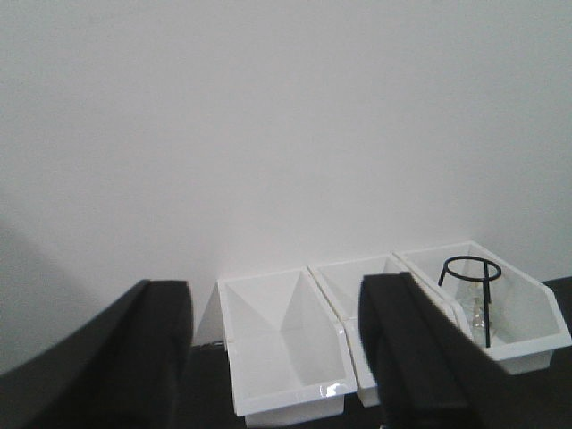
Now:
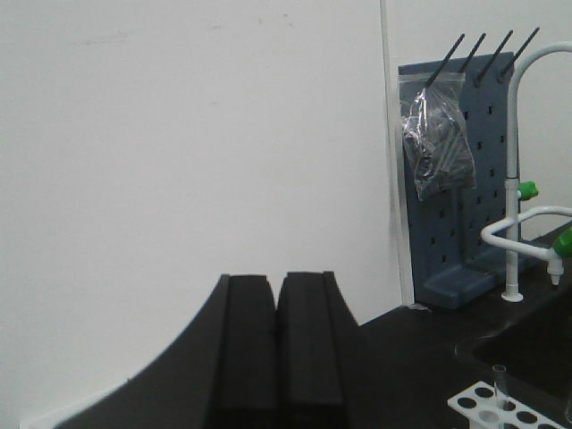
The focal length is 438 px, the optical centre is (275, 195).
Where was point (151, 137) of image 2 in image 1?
[366, 29]
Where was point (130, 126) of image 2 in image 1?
[348, 15]
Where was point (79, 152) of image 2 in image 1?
[298, 37]
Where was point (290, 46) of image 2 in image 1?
out of view
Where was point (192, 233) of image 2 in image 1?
[387, 139]
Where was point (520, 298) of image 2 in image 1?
out of view
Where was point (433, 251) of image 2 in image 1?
out of view
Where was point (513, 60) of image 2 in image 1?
out of view
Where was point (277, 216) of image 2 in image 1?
[479, 138]
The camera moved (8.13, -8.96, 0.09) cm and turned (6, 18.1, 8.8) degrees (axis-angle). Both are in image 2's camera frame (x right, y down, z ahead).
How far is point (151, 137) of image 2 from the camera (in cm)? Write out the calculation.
In image 1: (366, 29)
Lens distortion: small
Without the rotation = (366, 29) rotated by (-6, -18.1, -8.8) degrees = (204, 80)
Parallax in y = 80 − 137 = -57 px
Pixels from centre = 80 − 195 = -115 px
Depth = (focal length × move down − pixels from centre × move ahead) ÷ parallax = (438 × (-8.96) − (-115) × 0.09) ÷ (-57) = (-3924.48 − (-10.35)) ÷ (-57) = -3914.13 ÷ (-57) = 68.7 cm
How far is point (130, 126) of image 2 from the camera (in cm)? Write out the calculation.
In image 1: (348, 15)
Lens distortion: small
Without the rotation = (348, 15) rotated by (-6, -18.1, -8.8) degrees = (185, 68)
Parallax in y = 68 − 126 = -58 px
Pixels from centre = 68 − 195 = -127 px
Depth = (focal length × move down − pixels from centre × move ahead) ÷ parallax = (438 × (-8.96) − (-127) × 0.09) ÷ (-58) = (-3924.48 − (-11.43)) ÷ (-58) = -3913.05 ÷ (-58) = 67.5 cm
